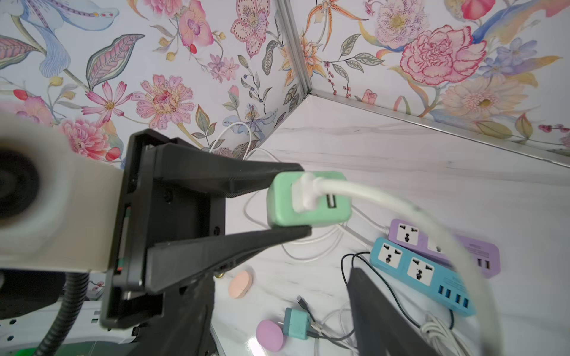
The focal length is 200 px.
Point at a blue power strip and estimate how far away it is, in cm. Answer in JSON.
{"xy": [426, 276], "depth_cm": 34.4}
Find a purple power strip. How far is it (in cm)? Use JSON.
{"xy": [404, 235], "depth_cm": 39.2}
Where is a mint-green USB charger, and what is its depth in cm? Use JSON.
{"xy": [325, 215], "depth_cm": 9.7}
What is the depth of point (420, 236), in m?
0.381
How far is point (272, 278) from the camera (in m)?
0.468
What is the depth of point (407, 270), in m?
0.359
